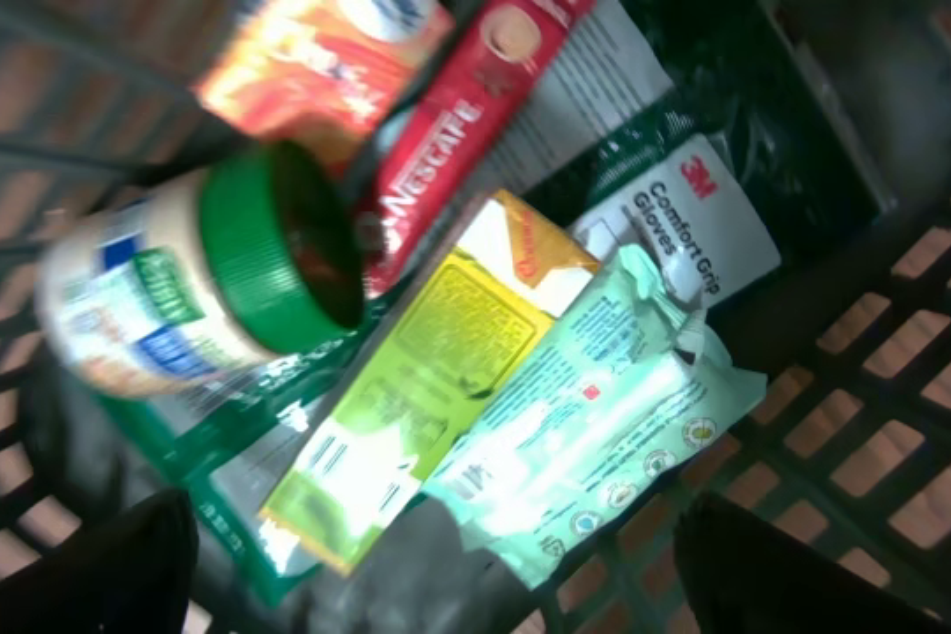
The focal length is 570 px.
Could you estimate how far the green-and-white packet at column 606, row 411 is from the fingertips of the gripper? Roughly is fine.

about 14 centimetres

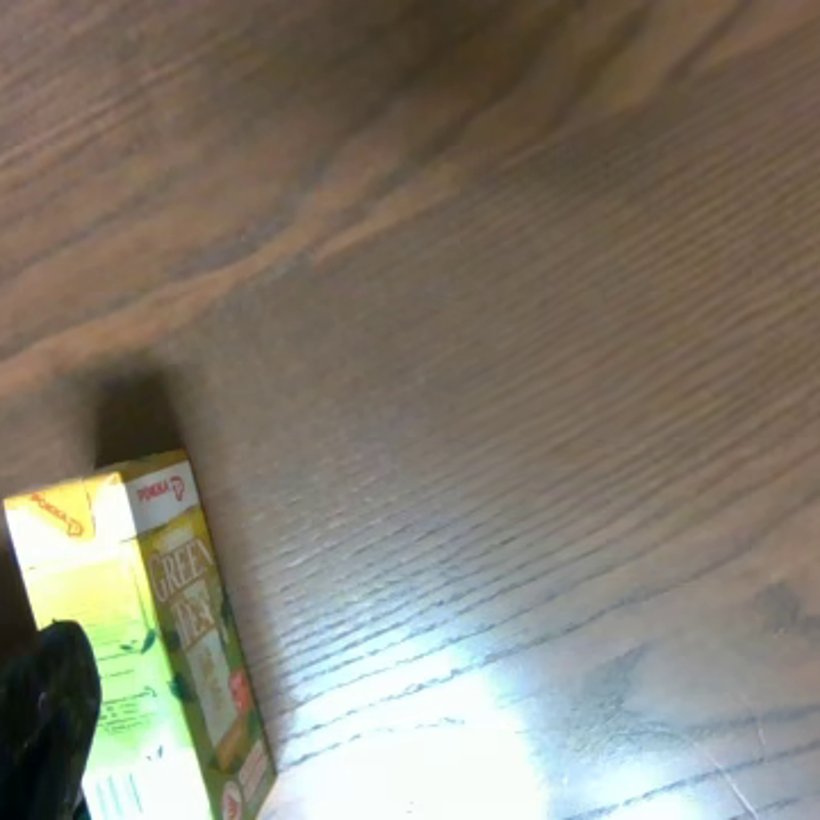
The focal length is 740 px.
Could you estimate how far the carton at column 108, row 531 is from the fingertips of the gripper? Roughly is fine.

about 16 centimetres

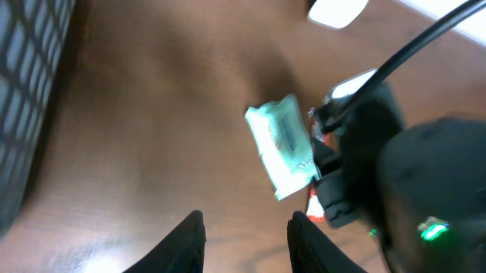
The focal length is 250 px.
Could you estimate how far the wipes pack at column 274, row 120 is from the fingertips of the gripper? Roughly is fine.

about 27 centimetres

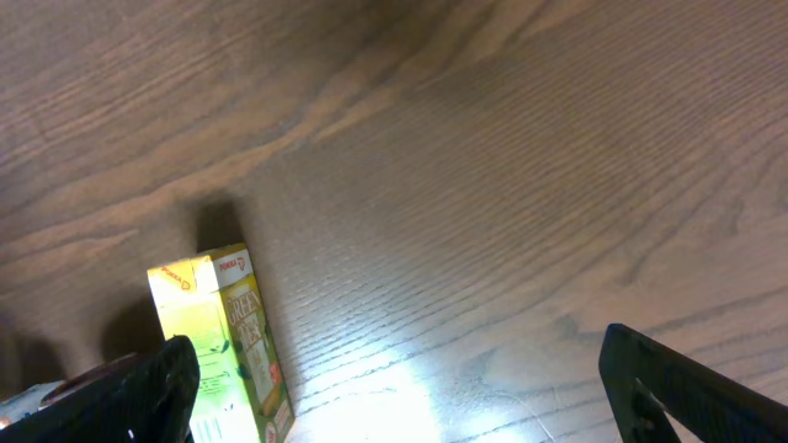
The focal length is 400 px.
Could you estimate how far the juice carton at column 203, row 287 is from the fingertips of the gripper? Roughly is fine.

about 16 centimetres

